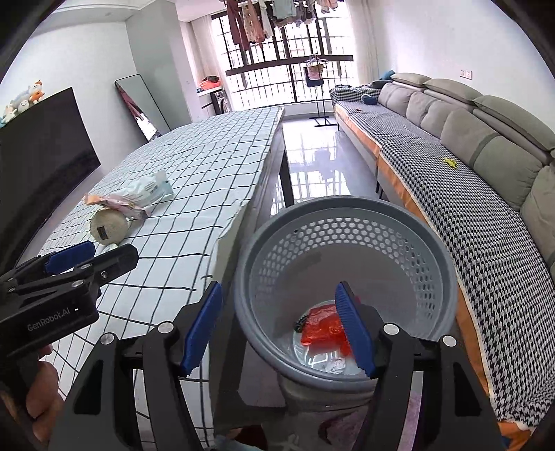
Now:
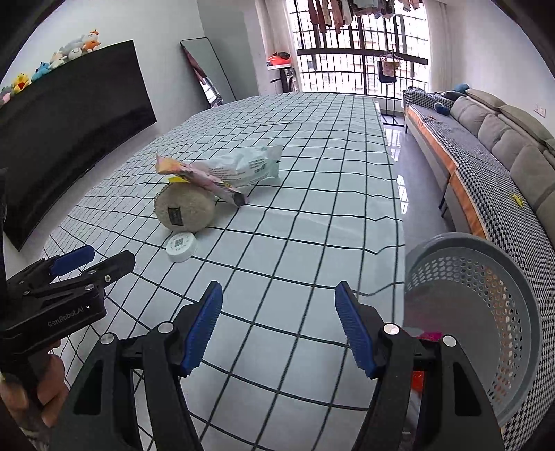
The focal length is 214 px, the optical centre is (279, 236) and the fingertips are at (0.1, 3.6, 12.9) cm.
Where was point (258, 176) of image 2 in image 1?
[155, 195]
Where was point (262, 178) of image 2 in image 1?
[159, 197]
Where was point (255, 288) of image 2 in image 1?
[146, 266]
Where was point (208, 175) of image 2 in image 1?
[118, 201]
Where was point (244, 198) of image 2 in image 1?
[147, 213]
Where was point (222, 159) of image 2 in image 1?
[127, 188]
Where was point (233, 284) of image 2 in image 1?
[135, 267]
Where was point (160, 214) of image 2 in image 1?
[93, 234]
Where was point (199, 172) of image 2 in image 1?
[112, 200]
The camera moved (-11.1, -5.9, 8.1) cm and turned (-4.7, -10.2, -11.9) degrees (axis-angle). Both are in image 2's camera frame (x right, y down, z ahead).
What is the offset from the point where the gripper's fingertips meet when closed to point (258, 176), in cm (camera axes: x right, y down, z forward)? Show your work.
In image 1: (155, 195)
Lens distortion: too large to triangulate
Estimated depth ≈ 26.6 cm
Right of the camera ≈ -2.7 cm
Down from the camera ≈ -7.8 cm
Offset = (right, down, depth) - fingertips = (-2.7, -7.8, 26.6) - (0.1, 3.6, 12.9) = (-2.8, -11.4, 13.7) cm
Between the fingers? no
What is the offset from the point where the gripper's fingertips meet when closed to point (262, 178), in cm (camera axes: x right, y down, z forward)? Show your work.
In image 1: (159, 197)
Lens distortion: too large to triangulate
Estimated depth ≈ 27.9 cm
Right of the camera ≈ -2.3 cm
Down from the camera ≈ -7.7 cm
Offset = (right, down, depth) - fingertips = (-2.3, -7.7, 27.9) - (0.1, 3.6, 12.9) = (-2.4, -11.3, 15.0) cm
Between the fingers? no
